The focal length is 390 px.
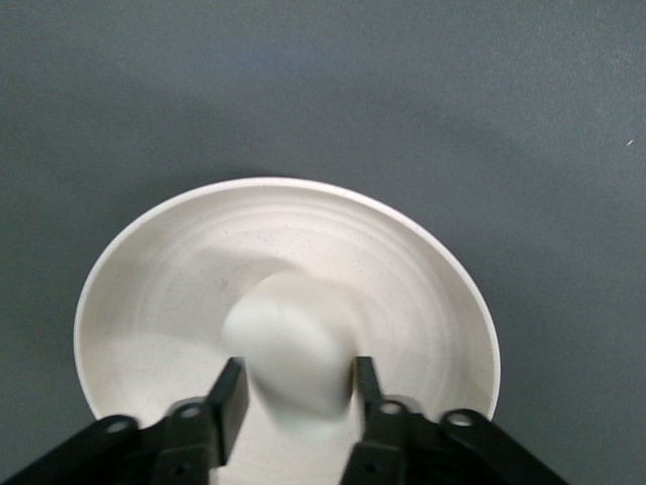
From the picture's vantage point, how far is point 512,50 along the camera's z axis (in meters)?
0.153

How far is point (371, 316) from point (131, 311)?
0.383ft

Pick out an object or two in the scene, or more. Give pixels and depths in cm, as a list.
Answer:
- round cream plate (160, 272): 18.1 cm
- white bun (289, 338): 16.6 cm

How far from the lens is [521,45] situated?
15.3 cm

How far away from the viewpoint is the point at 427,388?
0.206m

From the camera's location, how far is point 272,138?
172 mm

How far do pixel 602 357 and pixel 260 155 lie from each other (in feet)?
0.655

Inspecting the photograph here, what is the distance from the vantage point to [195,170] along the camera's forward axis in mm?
179

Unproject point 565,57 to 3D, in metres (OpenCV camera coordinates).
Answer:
(0.095, -0.075, 0.153)

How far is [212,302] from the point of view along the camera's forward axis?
7.72 inches

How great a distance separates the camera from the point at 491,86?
159 millimetres

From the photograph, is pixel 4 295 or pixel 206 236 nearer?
pixel 206 236

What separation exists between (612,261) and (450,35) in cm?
12.7

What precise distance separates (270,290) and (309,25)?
0.370ft

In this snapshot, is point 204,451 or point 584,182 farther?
point 584,182

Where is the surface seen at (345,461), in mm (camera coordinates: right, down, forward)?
(11, 123, 223)

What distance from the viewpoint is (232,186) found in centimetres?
15.5

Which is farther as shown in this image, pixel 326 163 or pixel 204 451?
pixel 326 163
